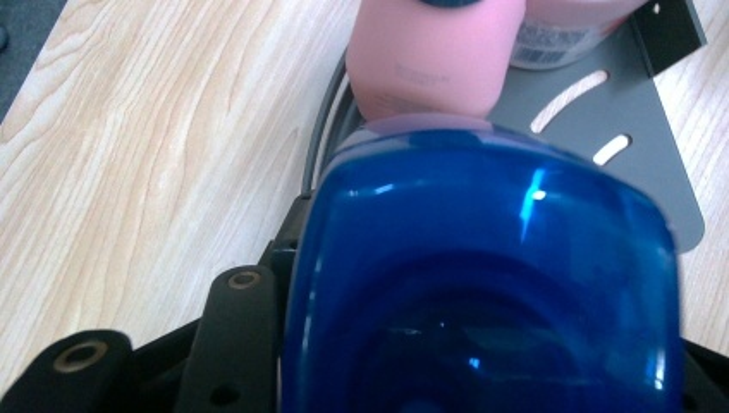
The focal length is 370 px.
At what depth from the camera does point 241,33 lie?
24.5 cm

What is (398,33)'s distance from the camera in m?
0.132

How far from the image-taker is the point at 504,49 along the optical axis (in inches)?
5.61

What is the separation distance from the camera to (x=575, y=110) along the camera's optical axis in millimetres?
220

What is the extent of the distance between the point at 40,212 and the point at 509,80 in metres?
0.316

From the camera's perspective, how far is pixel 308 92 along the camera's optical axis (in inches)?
9.34

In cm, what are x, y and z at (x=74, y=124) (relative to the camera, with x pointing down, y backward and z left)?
(-5.6, -25.1, 19.7)

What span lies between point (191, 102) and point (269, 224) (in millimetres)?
97

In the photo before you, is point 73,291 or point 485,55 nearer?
point 485,55

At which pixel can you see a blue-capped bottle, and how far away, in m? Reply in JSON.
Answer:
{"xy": [480, 284], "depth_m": 0.067}

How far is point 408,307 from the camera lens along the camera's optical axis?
6.7cm

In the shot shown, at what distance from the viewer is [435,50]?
0.131 meters

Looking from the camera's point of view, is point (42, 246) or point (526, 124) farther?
point (42, 246)

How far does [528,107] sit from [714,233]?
125 millimetres

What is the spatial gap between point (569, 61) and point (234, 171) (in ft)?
0.696

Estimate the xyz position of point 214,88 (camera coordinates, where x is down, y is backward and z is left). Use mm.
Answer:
(-77, -244, 99)

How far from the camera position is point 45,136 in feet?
0.828

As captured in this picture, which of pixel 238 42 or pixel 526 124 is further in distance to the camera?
pixel 238 42
